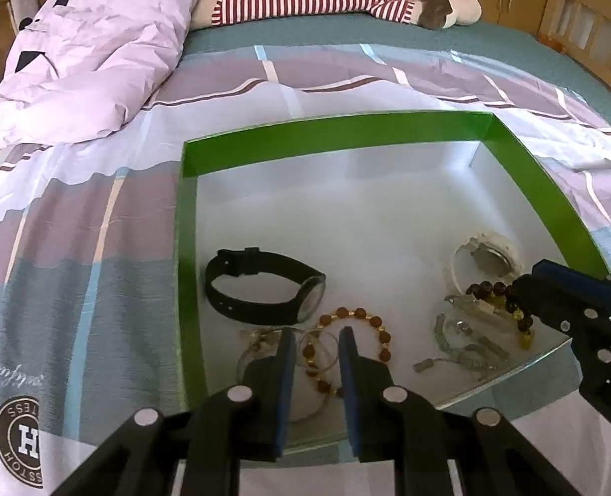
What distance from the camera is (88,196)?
0.281m

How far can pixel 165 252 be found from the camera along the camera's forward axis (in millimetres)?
240

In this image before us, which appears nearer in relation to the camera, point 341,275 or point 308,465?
point 308,465

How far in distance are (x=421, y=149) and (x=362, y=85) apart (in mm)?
180

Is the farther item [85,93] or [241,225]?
[85,93]

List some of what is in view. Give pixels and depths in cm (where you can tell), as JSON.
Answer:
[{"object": "black watch", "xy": [266, 291], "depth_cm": 20.9}, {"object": "crumpled pink duvet", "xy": [91, 56], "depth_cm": 32.8}, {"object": "thin silver ring", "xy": [316, 358]}, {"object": "amber bead bracelet", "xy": [368, 326]}, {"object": "dark bead bracelet", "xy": [495, 291]}, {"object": "green-walled box", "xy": [188, 261], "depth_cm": 17.3}]

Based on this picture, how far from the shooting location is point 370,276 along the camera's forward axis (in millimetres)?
224

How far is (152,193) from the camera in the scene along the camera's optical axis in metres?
0.279

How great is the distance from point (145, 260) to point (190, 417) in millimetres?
196

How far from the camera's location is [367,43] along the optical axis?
1.725ft

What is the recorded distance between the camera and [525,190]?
219mm

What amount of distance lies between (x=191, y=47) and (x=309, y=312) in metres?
0.654

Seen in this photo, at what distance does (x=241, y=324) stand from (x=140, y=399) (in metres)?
0.094

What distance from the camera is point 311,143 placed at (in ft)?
0.769

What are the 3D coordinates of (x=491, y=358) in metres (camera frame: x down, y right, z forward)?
(0.078, 0.133, 0.181)

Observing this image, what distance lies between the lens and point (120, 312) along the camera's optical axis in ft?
0.682

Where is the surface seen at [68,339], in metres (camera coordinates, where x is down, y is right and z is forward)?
(0.073, -0.199, 0.191)

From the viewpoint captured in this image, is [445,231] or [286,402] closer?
[286,402]
